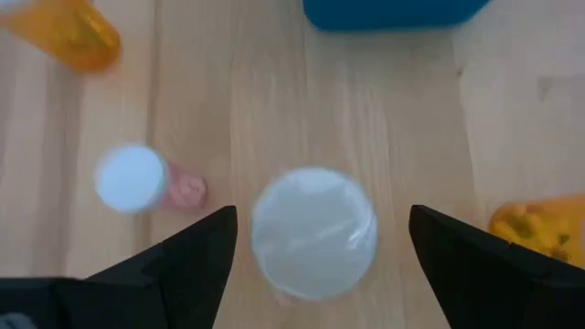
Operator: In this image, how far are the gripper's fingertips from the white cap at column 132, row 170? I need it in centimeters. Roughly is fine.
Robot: It's 7 cm.
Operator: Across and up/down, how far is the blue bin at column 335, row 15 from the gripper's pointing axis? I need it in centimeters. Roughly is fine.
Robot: You'd move 1 cm to the right and 8 cm up.
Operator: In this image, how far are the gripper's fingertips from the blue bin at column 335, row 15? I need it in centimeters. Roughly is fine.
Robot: It's 12 cm.
